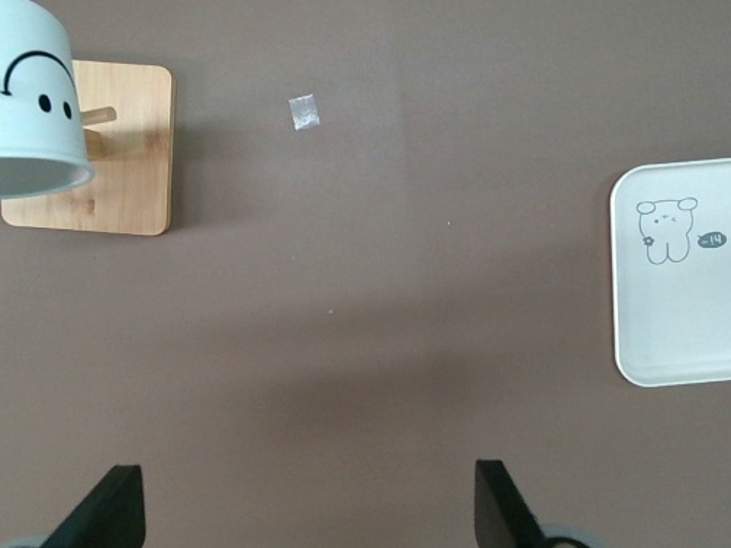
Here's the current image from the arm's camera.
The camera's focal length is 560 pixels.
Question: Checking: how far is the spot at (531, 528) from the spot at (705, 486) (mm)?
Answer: Approx. 594 mm

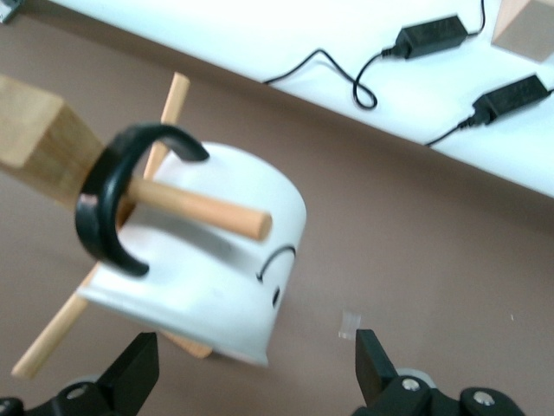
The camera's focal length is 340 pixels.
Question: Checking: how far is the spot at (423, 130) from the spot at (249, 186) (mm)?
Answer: Approx. 454 mm

